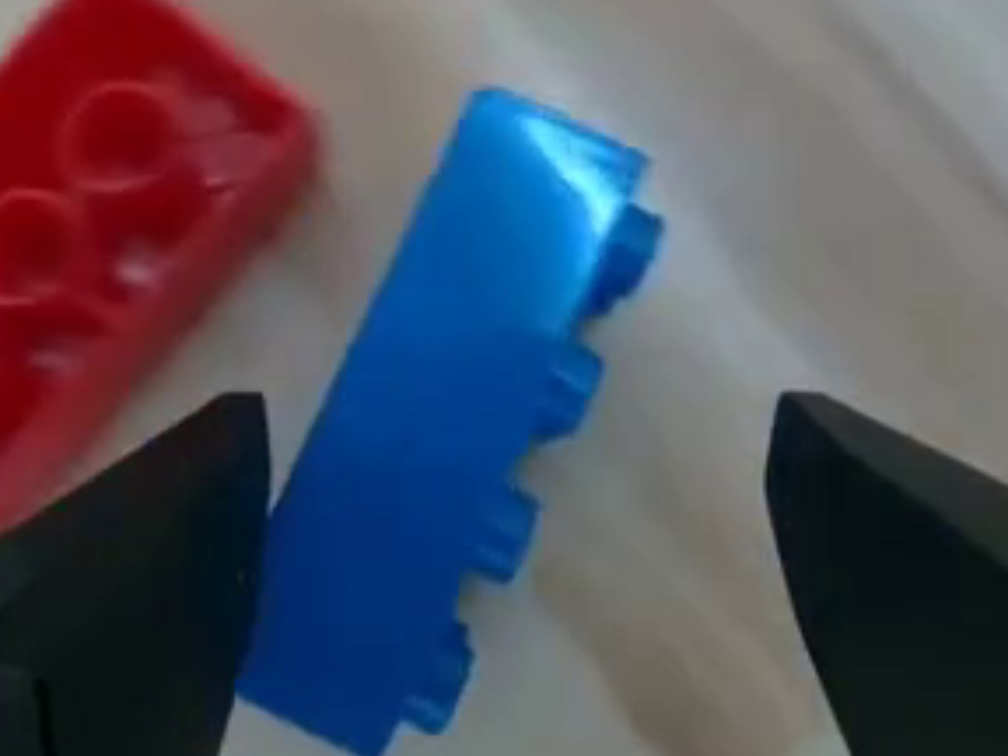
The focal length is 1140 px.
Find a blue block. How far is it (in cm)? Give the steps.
Location: (456, 404)
Edge pixels: (309, 731), (582, 129)
Size in pixels = sqrt((582 - 309)**2 + (731 - 129)**2) = 661 px
True size ~ 6.3 cm
Depth = focal length * true size / size in pixels = 1140 * 6.3 / 661 = 10.9 cm
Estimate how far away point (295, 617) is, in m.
0.105
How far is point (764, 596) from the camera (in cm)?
13.4
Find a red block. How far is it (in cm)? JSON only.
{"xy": [15, 264], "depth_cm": 12.1}
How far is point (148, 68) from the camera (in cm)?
12.5
